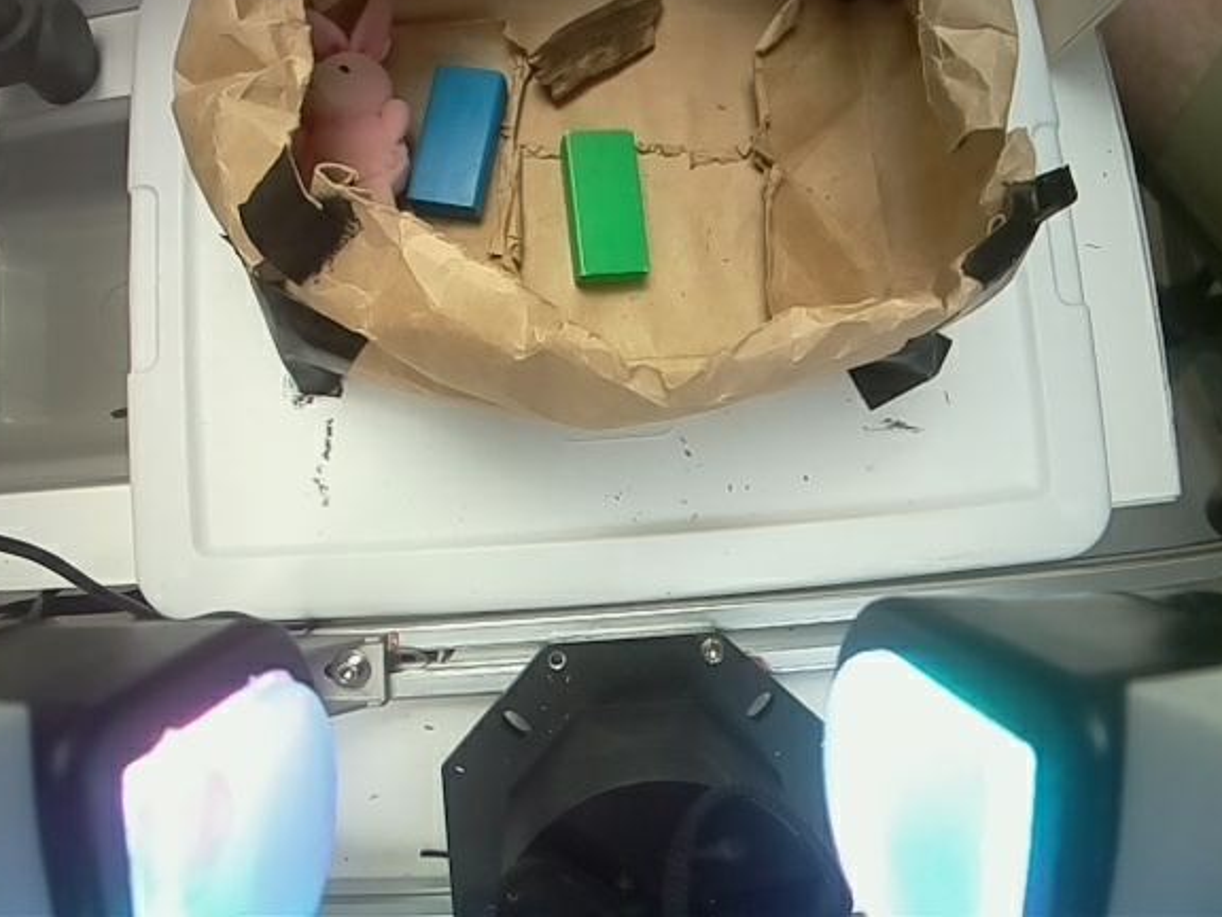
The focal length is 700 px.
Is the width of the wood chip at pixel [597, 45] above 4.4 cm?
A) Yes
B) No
B
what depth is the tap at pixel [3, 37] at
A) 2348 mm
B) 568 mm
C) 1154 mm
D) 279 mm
D
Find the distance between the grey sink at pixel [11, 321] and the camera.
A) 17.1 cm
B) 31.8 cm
B
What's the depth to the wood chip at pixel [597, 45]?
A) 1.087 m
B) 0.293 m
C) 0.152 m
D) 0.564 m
B
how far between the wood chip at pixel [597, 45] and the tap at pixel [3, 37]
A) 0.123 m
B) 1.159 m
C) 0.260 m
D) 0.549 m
C
